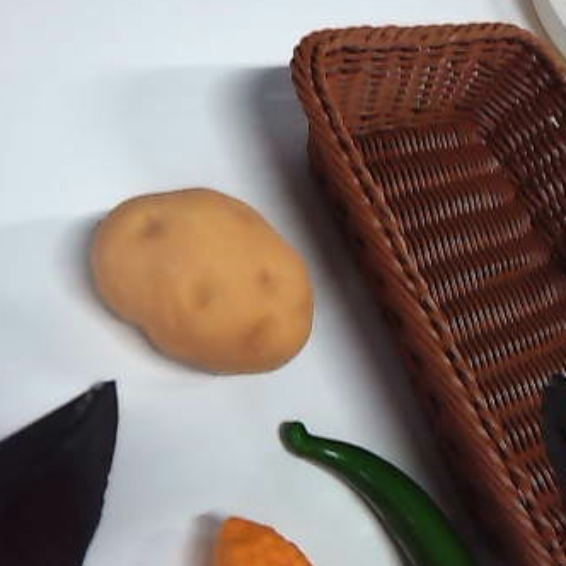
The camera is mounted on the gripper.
Query: Is the horizontal gap from the basket near (x=479, y=188) to the right edge bigger than half the image width? Answer in JSON.
Result: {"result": "no"}
Query: From which side should air be blown at the tan potato to move it toward the photo's middle, right or left? Answer in JSON.
Result: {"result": "left"}
Query: Would nudging the camera rightward bring the tan potato closer to the middle of the view? Answer in JSON.
Result: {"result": "no"}
Query: To bring the basket near (x=479, y=188) to the middle of the view, should the viewport pan left or right? Answer in JSON.
Result: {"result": "right"}
